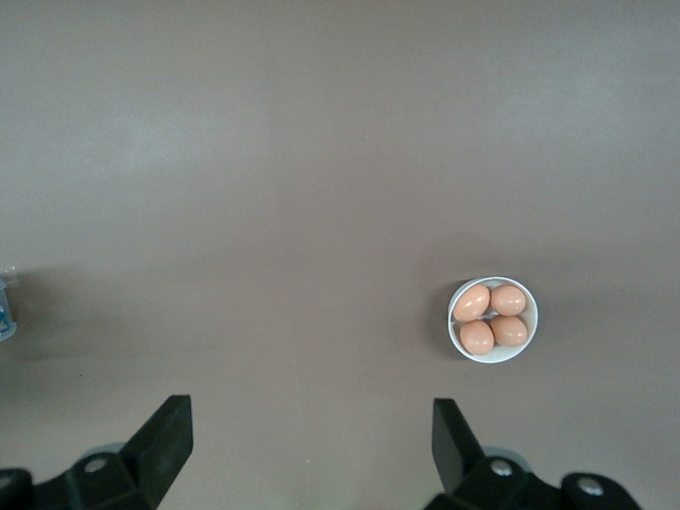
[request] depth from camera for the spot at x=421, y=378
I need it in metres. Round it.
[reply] 0.60 m
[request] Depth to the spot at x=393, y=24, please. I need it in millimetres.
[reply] 517 mm
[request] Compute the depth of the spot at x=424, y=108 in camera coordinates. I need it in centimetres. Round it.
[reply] 53 cm
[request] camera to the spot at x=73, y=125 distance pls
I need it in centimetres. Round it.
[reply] 54 cm
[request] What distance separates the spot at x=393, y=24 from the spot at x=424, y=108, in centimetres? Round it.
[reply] 11 cm
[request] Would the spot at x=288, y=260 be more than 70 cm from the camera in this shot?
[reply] no
